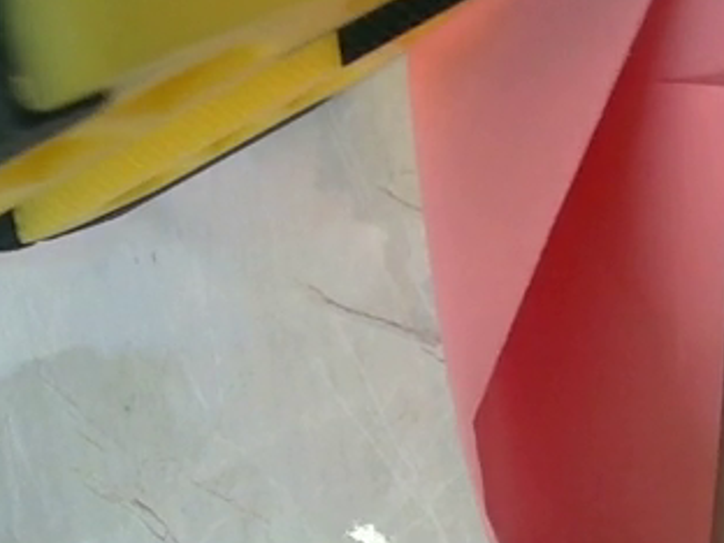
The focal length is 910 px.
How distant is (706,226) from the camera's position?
0.266ft

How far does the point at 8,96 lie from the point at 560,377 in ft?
0.211

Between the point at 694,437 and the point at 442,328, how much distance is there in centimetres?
3.6

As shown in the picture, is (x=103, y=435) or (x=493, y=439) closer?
(x=493, y=439)

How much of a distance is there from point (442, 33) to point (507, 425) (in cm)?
4.5

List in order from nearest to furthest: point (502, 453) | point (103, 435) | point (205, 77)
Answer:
point (205, 77) → point (502, 453) → point (103, 435)

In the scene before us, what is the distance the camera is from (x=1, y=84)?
4.9 centimetres

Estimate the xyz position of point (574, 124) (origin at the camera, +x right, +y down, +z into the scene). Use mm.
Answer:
(21, -15, 90)

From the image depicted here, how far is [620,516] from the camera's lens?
0.093 meters

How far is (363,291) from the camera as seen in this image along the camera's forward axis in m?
0.123

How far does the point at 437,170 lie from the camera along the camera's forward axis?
10.6 centimetres

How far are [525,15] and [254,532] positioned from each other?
0.320ft

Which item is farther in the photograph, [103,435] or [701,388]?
[103,435]

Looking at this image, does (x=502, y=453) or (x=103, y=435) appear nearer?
(x=502, y=453)

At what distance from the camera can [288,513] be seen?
0.471 ft

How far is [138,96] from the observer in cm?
5.6

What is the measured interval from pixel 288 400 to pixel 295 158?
0.036 m

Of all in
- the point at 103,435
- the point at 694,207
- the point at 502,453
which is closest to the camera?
the point at 694,207

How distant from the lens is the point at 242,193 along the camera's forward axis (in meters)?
0.142

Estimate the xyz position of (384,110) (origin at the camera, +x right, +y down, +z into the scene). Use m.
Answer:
(0.003, -0.020, 0.115)

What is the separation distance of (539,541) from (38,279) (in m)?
0.141

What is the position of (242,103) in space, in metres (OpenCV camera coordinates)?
(-0.011, -0.016, 0.087)

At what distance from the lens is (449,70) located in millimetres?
102
